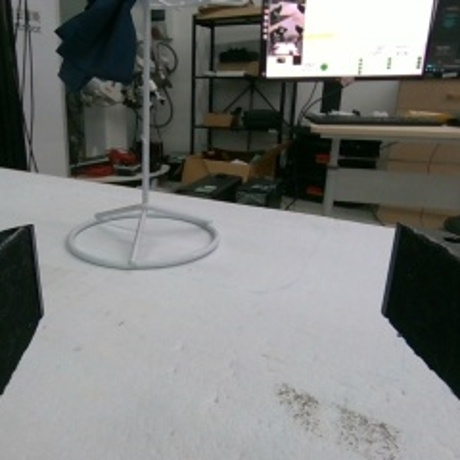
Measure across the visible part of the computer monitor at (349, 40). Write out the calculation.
True size: about 57.8 cm
Edges: (263, 40), (426, 40)
Size in pixels = 426 - 263 = 163 px
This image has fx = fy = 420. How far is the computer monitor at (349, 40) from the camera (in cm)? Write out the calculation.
Depth = focal length * true size / size in pixels = 420 * 57.8 / 163 = 148.9 cm
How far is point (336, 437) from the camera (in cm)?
16.8
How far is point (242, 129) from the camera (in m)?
3.044
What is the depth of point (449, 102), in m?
2.070
